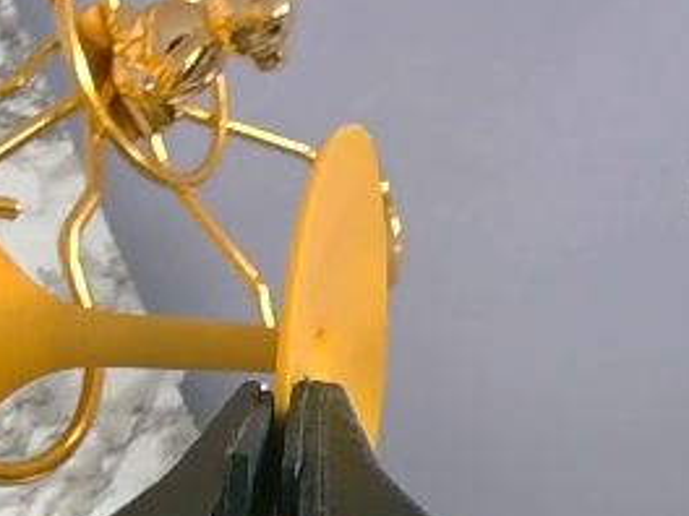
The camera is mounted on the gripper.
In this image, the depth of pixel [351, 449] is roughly 4.4 in.
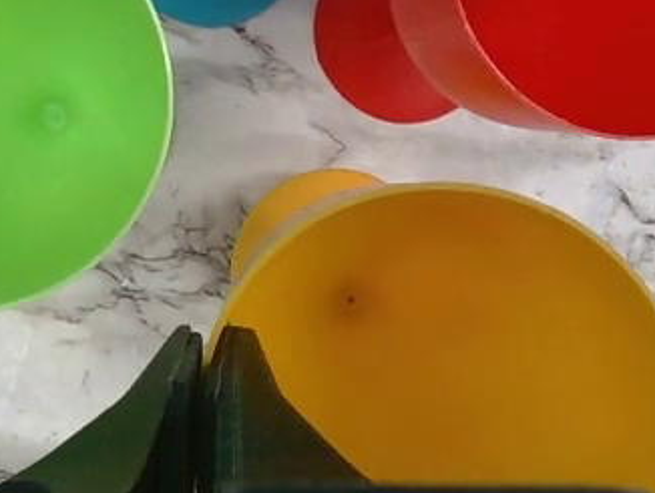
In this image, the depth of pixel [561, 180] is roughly 13.2 in.
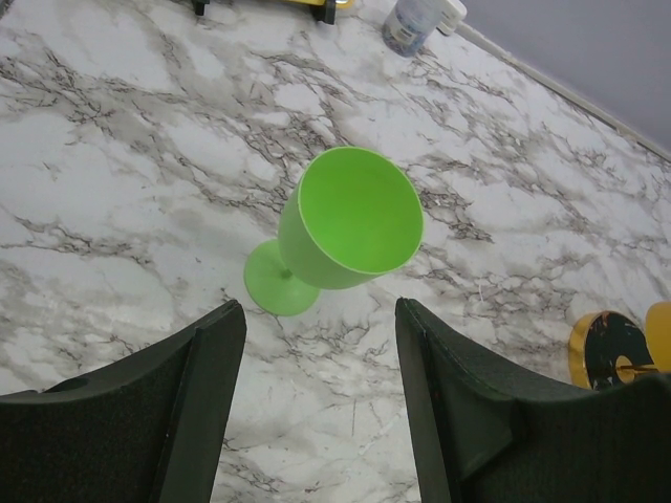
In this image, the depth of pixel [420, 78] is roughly 21.7 in.
